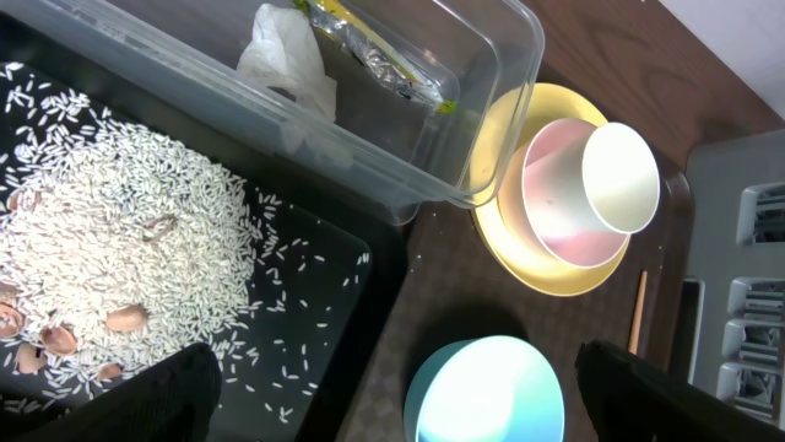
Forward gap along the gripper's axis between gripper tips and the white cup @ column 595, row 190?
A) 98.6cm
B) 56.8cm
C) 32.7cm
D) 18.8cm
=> D) 18.8cm
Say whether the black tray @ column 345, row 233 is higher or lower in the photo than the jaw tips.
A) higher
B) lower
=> A) higher
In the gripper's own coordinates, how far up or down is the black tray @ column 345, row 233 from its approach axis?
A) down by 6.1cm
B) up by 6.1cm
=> A) down by 6.1cm
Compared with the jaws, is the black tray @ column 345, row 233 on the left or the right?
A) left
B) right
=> A) left
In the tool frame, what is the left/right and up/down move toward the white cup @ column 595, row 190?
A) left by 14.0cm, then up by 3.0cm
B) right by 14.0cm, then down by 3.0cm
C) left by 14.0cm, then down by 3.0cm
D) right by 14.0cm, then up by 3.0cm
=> B) right by 14.0cm, then down by 3.0cm
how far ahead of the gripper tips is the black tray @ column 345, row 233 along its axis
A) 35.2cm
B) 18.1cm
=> B) 18.1cm
